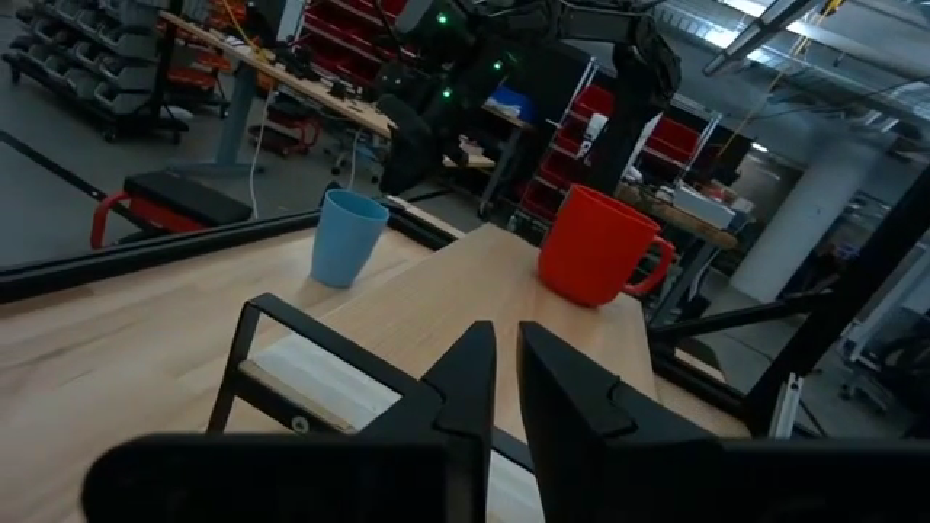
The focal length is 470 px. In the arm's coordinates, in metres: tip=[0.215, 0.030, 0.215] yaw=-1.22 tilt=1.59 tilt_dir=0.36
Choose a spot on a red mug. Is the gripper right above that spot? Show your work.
Red mug: at (602, 234)
Spot straight below the gripper: below the image
Offset right in the image: about 0.118 m
Offset up in the image: about 0.297 m
Image right, in the arm's axes = (cos(yaw), sin(yaw)) = (cos(-1.22), sin(-1.22)) = (0.344, -0.939)
Image up, in the arm's axes = (-sin(yaw), cos(yaw)) = (0.939, 0.344)
Move = offset right * image right + offset up * image up = 0.118 * (0.344, -0.939) + 0.297 * (0.939, 0.344) = (0.319, -0.009) m
Goal = tip + move = (0.215, 0.030) + (0.319, -0.009) = (0.534, 0.021) m
Length of the move = sqrt(0.319^2 + (-0.009)^2) = 0.319 m
Lined up (within 0.02 m)? 0.319 >= 0.02, so no
